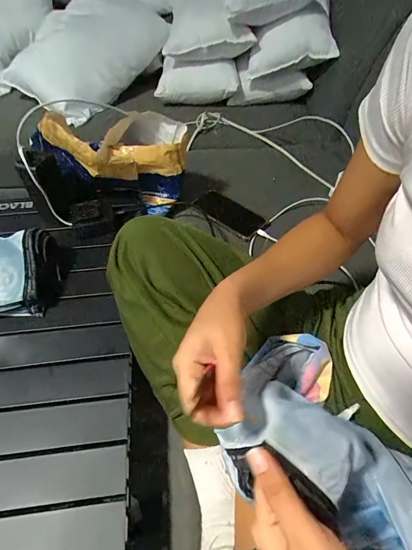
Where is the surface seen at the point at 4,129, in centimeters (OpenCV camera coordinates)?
(-65.0, -46.8, 106.7)

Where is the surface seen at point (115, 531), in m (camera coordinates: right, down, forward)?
(-0.098, 0.277, 0.359)

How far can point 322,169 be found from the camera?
98.7 centimetres

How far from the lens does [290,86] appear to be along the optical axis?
100.6 cm

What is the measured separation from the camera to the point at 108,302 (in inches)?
22.55

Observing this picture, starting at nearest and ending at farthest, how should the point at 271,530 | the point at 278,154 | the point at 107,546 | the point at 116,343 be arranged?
the point at 271,530 → the point at 107,546 → the point at 116,343 → the point at 278,154

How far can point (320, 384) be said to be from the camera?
0.400 m

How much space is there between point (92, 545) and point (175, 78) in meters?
1.069

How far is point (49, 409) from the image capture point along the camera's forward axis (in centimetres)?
44.0

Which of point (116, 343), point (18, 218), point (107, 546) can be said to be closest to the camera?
point (107, 546)

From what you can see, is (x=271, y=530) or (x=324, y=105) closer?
(x=271, y=530)

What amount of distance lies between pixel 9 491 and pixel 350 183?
51.6cm

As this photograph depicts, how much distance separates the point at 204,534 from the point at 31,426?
0.254 meters

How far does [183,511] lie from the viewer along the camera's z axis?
1.375 ft

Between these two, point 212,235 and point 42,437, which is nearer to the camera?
point 42,437

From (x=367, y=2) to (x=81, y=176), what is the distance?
853 millimetres

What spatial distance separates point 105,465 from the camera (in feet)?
1.315

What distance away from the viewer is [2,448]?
0.412 meters

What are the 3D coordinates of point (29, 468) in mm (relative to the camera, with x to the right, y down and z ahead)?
(-210, 230, 395)

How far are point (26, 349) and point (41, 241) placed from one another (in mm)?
179

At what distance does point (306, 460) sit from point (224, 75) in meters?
1.063

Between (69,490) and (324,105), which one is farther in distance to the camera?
(324,105)

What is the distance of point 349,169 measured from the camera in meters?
0.358
